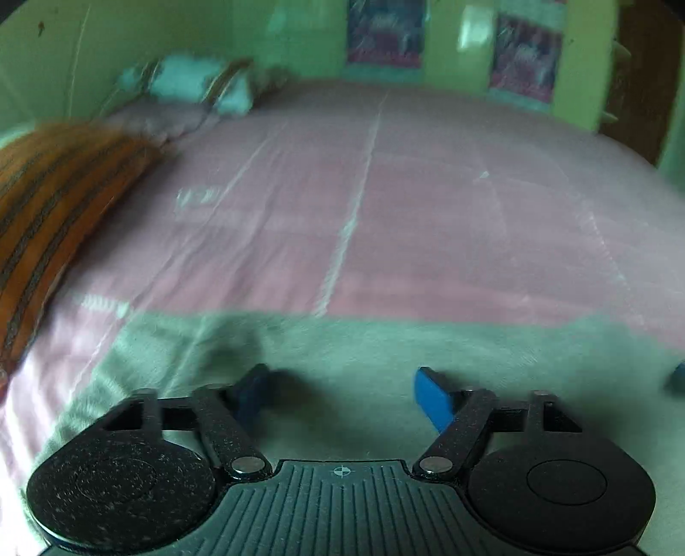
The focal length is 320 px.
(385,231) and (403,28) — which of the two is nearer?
(385,231)

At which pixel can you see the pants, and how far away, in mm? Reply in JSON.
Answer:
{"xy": [385, 342], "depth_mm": 177}

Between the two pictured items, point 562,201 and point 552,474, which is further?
point 562,201

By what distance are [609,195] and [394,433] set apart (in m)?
0.586

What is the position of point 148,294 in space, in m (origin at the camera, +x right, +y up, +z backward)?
(-0.156, 0.002, -0.226)

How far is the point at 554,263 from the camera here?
26.5 centimetres

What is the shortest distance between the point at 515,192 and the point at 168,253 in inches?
16.13

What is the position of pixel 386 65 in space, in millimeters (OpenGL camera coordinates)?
(233, 1191, -1327)

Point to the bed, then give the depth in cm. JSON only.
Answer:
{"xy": [406, 205], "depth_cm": 32.0}

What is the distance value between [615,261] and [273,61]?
176.8 cm

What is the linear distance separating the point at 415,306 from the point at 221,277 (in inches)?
5.88

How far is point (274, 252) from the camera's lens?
0.264 meters

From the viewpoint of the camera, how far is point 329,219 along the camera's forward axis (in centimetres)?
30.0

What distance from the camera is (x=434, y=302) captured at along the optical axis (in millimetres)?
229

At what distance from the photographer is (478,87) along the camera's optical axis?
132.2 centimetres

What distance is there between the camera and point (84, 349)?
0.184 m

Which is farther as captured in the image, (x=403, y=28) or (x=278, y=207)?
(x=403, y=28)

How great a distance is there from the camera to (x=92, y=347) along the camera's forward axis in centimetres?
18.6

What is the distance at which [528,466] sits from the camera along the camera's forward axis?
5.6 cm
